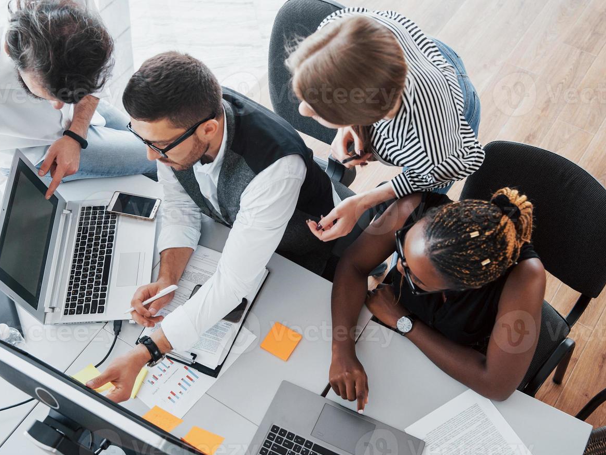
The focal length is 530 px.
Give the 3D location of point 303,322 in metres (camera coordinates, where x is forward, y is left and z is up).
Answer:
(1.61, 0.00, -0.29)

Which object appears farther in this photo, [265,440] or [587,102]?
[587,102]

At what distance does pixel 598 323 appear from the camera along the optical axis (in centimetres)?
251

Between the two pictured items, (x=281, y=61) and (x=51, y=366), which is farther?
(x=281, y=61)

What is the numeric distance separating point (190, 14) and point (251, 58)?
59 cm

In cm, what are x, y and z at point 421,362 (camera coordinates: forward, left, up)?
(155, -34, -39)

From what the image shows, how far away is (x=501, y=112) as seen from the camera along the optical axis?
10.3 ft

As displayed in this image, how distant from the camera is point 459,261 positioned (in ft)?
4.36

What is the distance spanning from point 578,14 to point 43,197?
11.4ft

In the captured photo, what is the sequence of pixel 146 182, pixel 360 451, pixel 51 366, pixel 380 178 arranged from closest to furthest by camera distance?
pixel 51 366 → pixel 360 451 → pixel 146 182 → pixel 380 178

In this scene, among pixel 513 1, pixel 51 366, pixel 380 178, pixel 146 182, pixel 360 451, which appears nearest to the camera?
pixel 51 366

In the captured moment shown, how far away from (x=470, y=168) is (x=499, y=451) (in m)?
0.79

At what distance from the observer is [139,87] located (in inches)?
53.6

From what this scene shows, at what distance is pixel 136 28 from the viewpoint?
3.42 metres

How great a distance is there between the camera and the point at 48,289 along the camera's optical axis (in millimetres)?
1581

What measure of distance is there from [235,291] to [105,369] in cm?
44

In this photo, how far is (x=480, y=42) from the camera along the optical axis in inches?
134

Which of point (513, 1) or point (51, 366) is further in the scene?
point (513, 1)

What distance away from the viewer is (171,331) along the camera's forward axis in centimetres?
147

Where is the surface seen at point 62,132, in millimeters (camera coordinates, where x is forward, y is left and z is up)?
(2001, 927, 365)

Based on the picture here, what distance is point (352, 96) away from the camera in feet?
4.48

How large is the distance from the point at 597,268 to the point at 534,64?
206cm

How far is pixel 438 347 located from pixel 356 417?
12.1 inches
